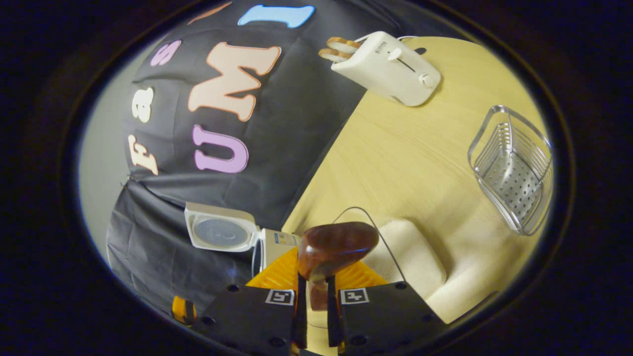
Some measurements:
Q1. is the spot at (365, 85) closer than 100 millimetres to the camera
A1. Nope

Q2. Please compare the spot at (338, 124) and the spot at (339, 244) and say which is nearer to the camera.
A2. The spot at (339, 244)

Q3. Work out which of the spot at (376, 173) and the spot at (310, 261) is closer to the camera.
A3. The spot at (310, 261)

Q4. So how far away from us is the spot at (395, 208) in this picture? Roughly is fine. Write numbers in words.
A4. Two hundred fifty-two millimetres

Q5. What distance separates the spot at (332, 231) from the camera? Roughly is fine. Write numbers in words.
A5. Seventy-one millimetres

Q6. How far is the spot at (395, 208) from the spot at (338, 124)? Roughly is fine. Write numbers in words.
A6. Four hundred ninety-seven millimetres

